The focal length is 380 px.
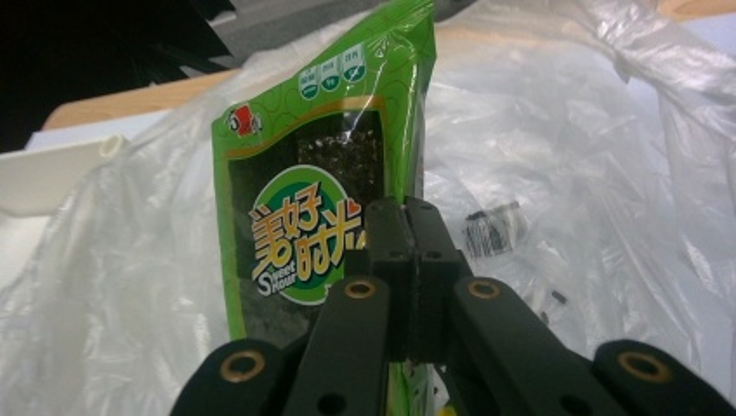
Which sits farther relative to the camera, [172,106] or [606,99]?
[172,106]

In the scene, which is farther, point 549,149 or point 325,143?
point 549,149

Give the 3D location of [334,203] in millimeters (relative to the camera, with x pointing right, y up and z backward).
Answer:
(-12, 1, -132)

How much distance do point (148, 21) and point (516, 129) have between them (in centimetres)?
140.8

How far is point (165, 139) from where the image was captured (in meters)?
0.19

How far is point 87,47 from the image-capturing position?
121.8 cm

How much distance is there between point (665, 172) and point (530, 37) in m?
0.09

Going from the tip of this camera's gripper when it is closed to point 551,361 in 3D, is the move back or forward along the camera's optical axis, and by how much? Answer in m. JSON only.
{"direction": "back", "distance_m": 0.059}

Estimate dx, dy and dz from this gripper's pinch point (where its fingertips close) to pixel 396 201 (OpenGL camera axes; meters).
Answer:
(0.000, 0.008, -0.002)

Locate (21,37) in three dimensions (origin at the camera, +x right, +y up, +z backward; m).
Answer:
(-0.985, 0.486, -1.072)

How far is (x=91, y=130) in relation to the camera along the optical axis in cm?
45.9

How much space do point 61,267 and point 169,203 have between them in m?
0.05

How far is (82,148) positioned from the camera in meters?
0.27

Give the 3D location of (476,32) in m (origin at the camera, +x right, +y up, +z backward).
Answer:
(0.062, 0.100, -0.214)

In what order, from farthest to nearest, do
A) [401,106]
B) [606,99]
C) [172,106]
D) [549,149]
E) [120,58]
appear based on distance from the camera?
1. [120,58]
2. [172,106]
3. [549,149]
4. [606,99]
5. [401,106]

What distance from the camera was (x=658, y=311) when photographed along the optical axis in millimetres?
159

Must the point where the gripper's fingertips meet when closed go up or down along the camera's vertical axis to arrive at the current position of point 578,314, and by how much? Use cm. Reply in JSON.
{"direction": "down", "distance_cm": 4.3}

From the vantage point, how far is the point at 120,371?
0.18 m

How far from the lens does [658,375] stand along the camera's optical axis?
0.05m

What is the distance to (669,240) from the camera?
6.36 inches

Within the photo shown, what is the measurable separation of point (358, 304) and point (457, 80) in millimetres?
193

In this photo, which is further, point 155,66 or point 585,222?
point 155,66

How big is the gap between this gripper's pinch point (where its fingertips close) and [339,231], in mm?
26

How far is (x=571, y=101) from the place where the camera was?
189mm

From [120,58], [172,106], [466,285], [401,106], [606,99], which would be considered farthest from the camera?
[120,58]

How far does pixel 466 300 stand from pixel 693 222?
0.491 feet

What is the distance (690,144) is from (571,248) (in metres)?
0.06
